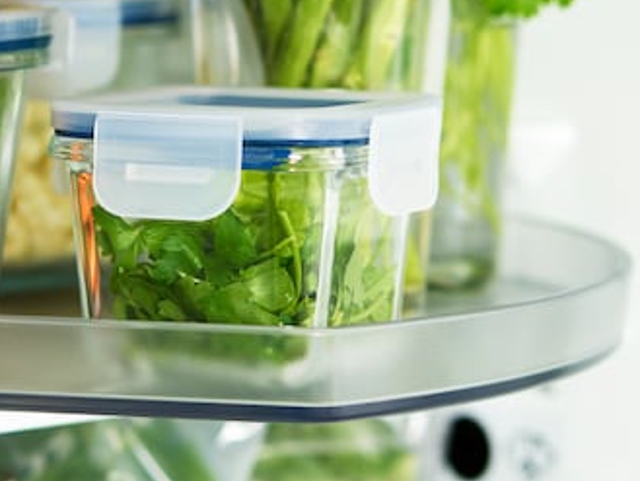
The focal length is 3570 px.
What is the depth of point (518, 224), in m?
1.325
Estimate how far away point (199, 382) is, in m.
1.120
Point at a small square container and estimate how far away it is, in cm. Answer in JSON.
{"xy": [248, 201], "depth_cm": 112.8}
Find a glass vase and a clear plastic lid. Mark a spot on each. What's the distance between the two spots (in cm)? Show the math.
Glass vase: at (325, 10), depth ≈ 121.3 cm
Clear plastic lid: at (246, 137), depth ≈ 112.1 cm
Offset in the image plane ≈ 5.3 cm
Depth offset = 121.3 − 112.1 = 9.2 cm
Total distance = √(offset in the image plane² + depth offset²) = √(5.3² + 9.2²) = 10.6 cm
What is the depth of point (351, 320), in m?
1.141
